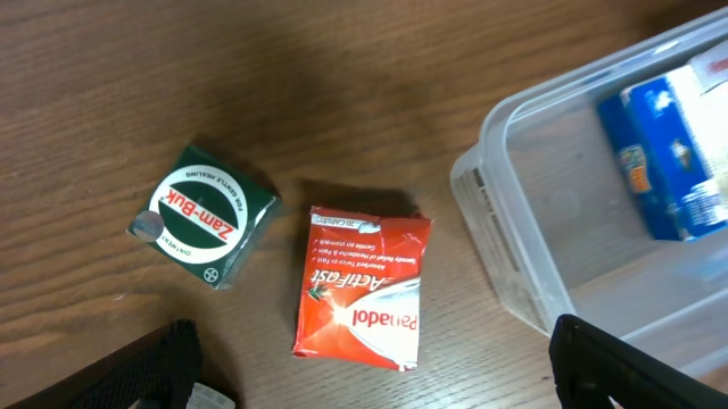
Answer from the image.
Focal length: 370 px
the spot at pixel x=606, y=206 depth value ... 0.250 metres
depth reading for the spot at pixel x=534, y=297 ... 0.150 metres
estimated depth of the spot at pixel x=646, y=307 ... 0.247 metres
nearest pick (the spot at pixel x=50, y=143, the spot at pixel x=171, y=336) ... the spot at pixel x=171, y=336
